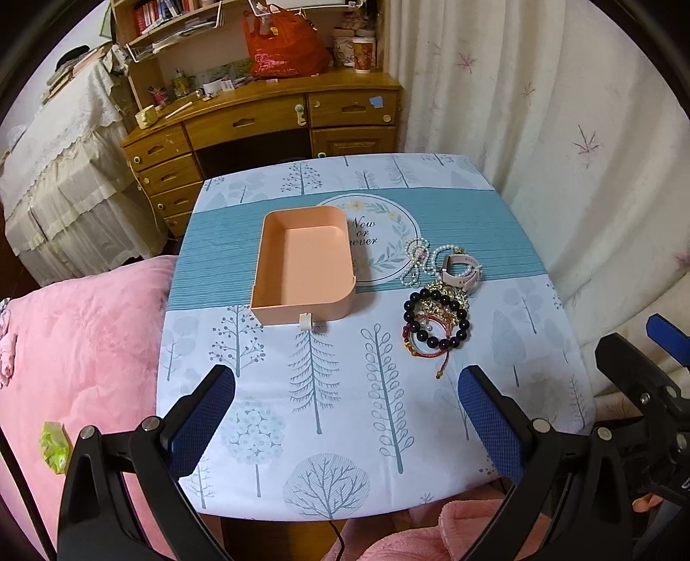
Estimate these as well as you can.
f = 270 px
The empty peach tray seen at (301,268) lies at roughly 395mm from the camera.
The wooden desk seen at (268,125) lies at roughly 835mm from the camera.
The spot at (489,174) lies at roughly 515mm from the camera.
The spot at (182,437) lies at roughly 64mm from the camera.
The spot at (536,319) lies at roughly 338mm from the camera.
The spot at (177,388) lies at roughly 302mm from the camera.
